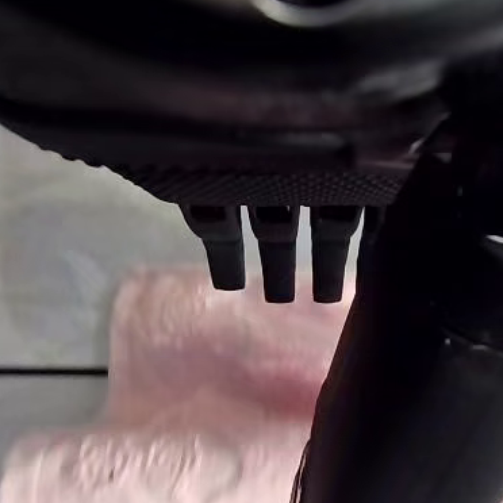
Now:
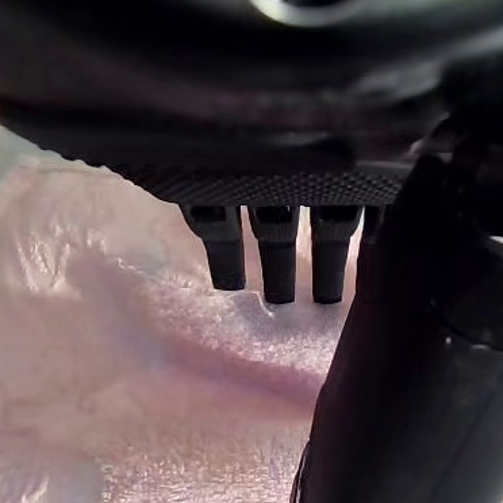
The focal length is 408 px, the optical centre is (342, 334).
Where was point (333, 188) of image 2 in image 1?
on the gripper
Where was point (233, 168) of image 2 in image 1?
on the gripper
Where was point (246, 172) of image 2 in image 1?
on the gripper
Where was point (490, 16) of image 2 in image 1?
on the gripper
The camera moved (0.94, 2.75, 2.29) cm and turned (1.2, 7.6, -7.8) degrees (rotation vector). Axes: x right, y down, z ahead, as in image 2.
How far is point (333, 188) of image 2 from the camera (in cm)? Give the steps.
Match in image 1: it moves with the camera, so can't triangulate
Depth ~ 7.7 cm
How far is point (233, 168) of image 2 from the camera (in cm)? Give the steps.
Match in image 1: it moves with the camera, so can't triangulate
Depth ~ 6.2 cm
